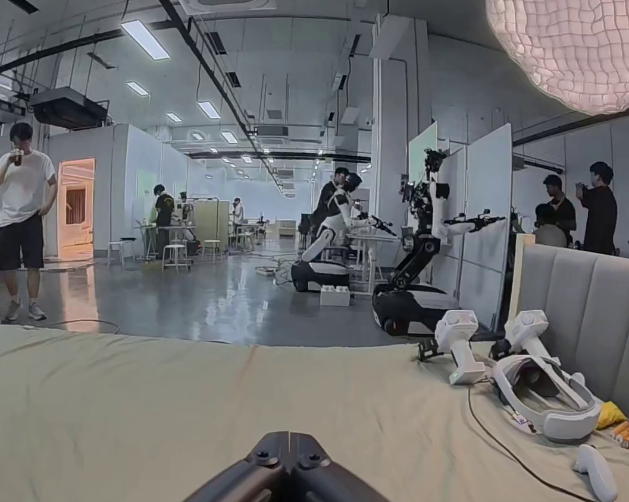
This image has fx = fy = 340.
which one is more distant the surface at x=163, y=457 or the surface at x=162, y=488 The surface at x=163, y=457
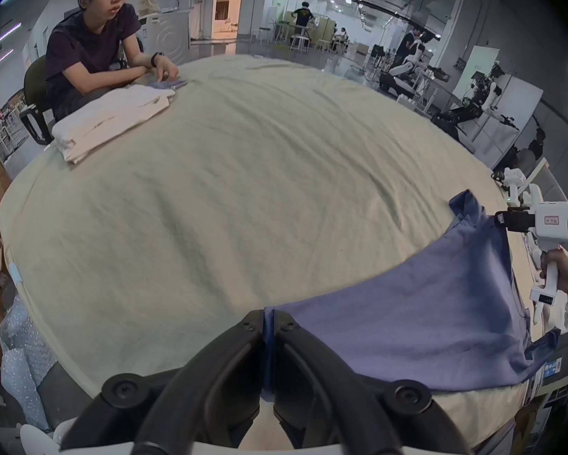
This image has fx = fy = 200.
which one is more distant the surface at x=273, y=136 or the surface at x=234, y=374 The surface at x=273, y=136
